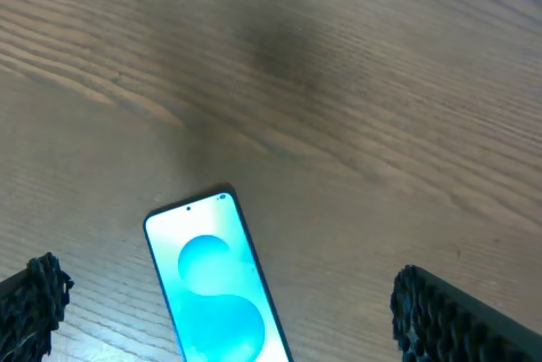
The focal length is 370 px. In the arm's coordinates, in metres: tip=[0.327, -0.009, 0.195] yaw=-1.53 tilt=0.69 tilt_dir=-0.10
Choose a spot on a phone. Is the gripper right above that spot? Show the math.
Phone: pixel (224, 318)
Spot straight below the gripper: (197, 257)
Error right in the picture ~ 0.021 m
Error up in the picture ~ -0.044 m
Picture right, in the arm's axes = (cos(yaw), sin(yaw)) = (cos(-1.53), sin(-1.53)) = (0.041, -0.999)
Picture up, in the arm's axes = (-sin(yaw), cos(yaw)) = (0.999, 0.041)
Move = error right * picture right + error up * picture up = 0.021 * (0.041, -0.999) + (-0.044) * (0.999, 0.041) = (-0.043, -0.023) m
Goal = tip + move = (0.327, -0.009) + (-0.043, -0.023) = (0.284, -0.032) m
Distance to move = sqrt((-0.043)**2 + (-0.023)**2) = 0.049 m
Lined up (within 0.02 m)? 0.049 >= 0.02, so no
